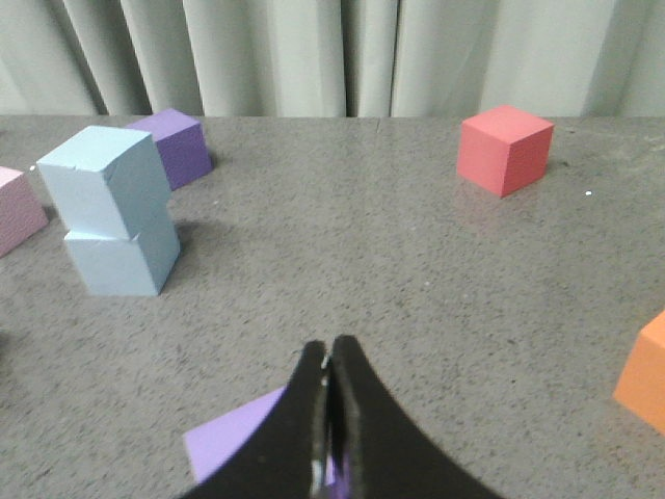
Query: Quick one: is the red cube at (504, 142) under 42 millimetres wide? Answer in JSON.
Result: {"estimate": false}
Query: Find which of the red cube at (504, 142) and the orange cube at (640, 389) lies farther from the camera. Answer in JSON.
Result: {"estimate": "red cube"}
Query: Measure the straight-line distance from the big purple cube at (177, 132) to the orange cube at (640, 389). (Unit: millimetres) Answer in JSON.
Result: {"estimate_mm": 455}
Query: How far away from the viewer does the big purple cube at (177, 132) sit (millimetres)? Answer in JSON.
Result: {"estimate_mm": 531}
